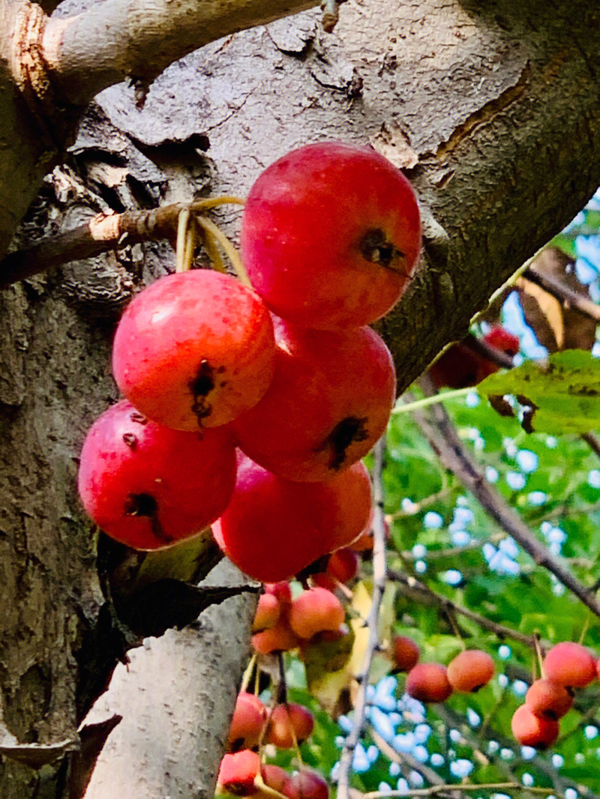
So how long's the cluster of crabapples at pixel 264,372?

68 mm

how wide would u say the cluster of crabapples at pixel 264,372 is

43 mm

How wide is the red crabapple at pixel 330,236 from the gripper's point of view?

27 mm

Could you estimate how far the cluster of crabapples at pixel 264,372 is from the camera?

201 mm

